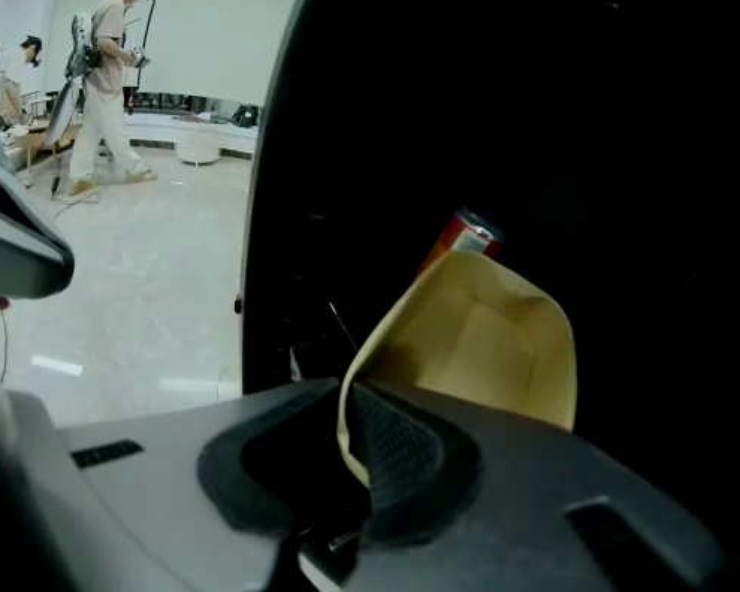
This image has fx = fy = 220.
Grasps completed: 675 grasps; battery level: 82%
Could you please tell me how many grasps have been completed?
675 grasps have been completed.
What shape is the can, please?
The can is cylindrical.
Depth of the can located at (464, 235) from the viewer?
approximately 20.2 centimeters
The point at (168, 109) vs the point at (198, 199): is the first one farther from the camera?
yes
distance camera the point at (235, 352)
approximately 70.9 centimeters
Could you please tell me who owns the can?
I'm sorry, but the photo doesn't show who owns the can.
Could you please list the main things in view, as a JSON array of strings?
["gripper", "yellow container", "can", "person walking", "person in a dark cap", "shiny floor", "cable"]
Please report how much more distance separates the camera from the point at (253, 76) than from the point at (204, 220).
approximately 50.4 centimeters
